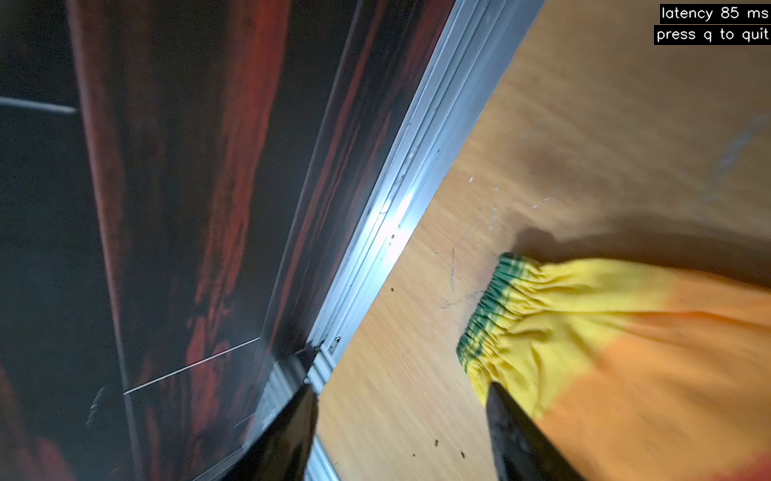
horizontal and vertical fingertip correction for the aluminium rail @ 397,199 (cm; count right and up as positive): 0.4, 1.6
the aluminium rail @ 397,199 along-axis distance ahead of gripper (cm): 15.2
